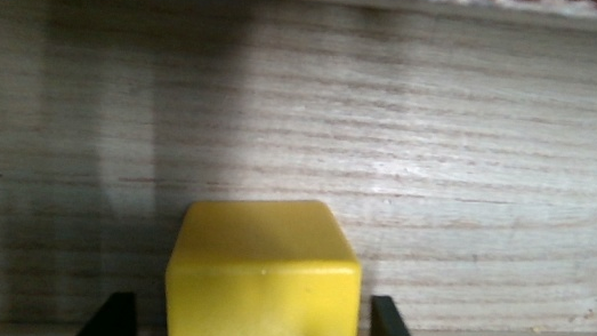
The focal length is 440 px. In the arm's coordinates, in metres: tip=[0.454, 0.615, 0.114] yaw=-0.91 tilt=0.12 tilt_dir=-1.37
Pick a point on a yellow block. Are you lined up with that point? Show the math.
Yellow block: pixel (263, 308)
Spot straight below the gripper: (256, 310)
Gap right in the image ≈ 0.000 m
Gap up in the image ≈ 0.026 m
Image right, in the arm's axes = (cos(yaw), sin(yaw)) = (cos(-0.91), sin(-0.91)) = (0.614, -0.790)
Image up, in the arm's axes = (-sin(yaw), cos(yaw)) = (0.790, 0.614)
Move = gap right * image right + gap up * image up = 0.000 * (0.614, -0.790) + 0.026 * (0.790, 0.614) = (0.021, 0.016) m
New position = tip + move = (0.454, 0.615) + (0.021, 0.016) = (0.475, 0.631) m
Length of the move = sqrt(0.021^2 + 0.016^2) = 0.026 m
Lined up (within 0.02 m)? 0.026 >= 0.02, so no
